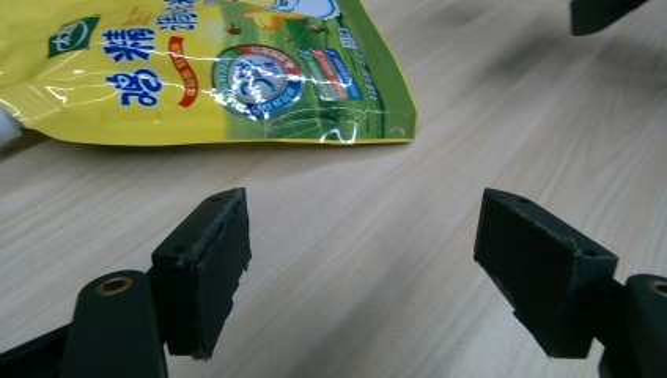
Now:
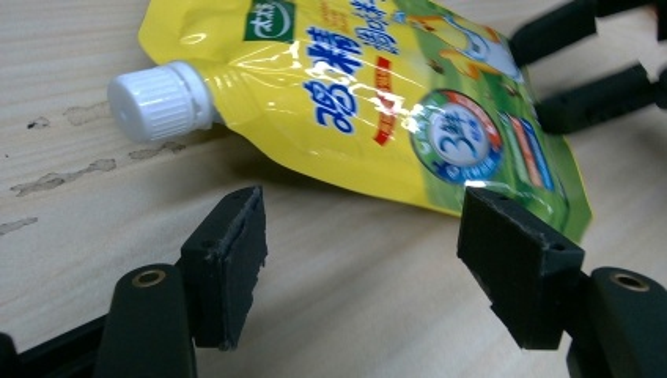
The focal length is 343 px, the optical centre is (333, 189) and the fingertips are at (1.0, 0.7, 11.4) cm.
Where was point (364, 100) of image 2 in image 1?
[164, 75]
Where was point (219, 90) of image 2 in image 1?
[14, 103]
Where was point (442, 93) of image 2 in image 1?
[236, 49]
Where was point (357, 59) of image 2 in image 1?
[150, 44]
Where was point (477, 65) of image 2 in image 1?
[282, 16]
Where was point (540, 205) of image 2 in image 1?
[350, 114]
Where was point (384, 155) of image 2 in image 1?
[189, 113]
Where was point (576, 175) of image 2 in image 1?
[396, 72]
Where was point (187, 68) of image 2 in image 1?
out of view
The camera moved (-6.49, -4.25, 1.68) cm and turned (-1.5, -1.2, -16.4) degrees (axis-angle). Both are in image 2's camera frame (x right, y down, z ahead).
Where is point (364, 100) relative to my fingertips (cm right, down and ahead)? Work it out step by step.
In image 1: (164, 75)
Lens distortion: small
With the camera's turn undone = (164, 75) rotated by (1.5, 1.2, 16.4) degrees = (211, 24)
Shift in x = 211 - 364 = -153 px
Pixels from centre = 211 - 333 = -122 px
Depth = (focal length * move right - pixels from centre * move ahead) / shift = (343 * (-6.49) - (-122) * 1.68) / (-153) = (-2226.07 - (-204.96)) / (-153) = -2021.11 / (-153) = 13.2 cm
Right of the camera = (x - centre x) * depth / focal length = (364 - 333) * 13.2 / 343 = 1.2 cm
Down from the camera = (y - centre y) * depth / focal length = (100 - 189) * 13.2 / 343 = -3.4 cm
Offset = (right, down, depth) - fingertips = (1.2, -3.4, 13.2) - (1.0, 0.7, 11.4) = (0.2, -4.1, 1.8) cm
Between the fingers? no
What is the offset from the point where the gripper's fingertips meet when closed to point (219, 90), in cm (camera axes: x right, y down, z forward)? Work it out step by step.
In image 1: (14, 103)
Lens distortion: small
With the camera's turn undone = (14, 103) rotated by (1.5, 1.2, 16.4) degrees = (62, 10)
Shift in x = 62 - 219 = -157 px
Pixels from centre = 62 - 333 = -271 px
Depth = (focal length * move right - pixels from centre * move ahead) / shift = (343 * (-6.49) - (-271) * 1.68) / (-157) = (-2226.07 - (-455.28)) / (-157) = -1770.79 / (-157) = 11.3 cm
Right of the camera = (x - centre x) * depth / focal length = (219 - 333) * 11.3 / 343 = -3.8 cm
Down from the camera = (y - centre y) * depth / focal length = (90 - 189) * 11.3 / 343 = -3.3 cm
Offset = (right, down, depth) - fingertips = (-3.8, -3.3, 11.3) - (1.0, 0.7, 11.4) = (-4.8, -4.0, -0.1) cm
Between the fingers? no
